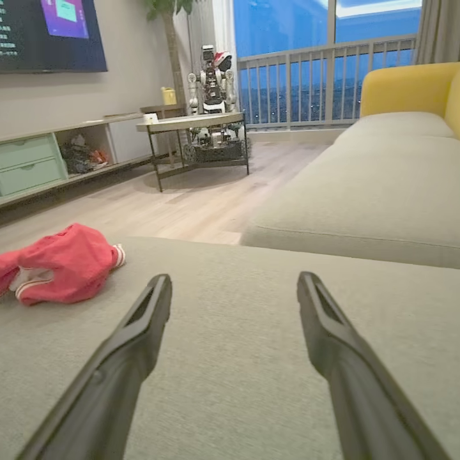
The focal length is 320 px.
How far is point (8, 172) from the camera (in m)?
1.83
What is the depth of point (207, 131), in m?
2.87
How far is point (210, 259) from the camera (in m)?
0.46
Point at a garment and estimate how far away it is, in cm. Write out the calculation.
Pixel: (57, 270)
Endpoints: (31, 245), (54, 302)
Apparent span = sqrt((54 - 31)**2 + (302 - 245)**2) = 61 px
Physical span ~ 7.2 cm
Depth = focal length * physical span / apparent span = 320 * 7.2 / 61 = 37.8 cm
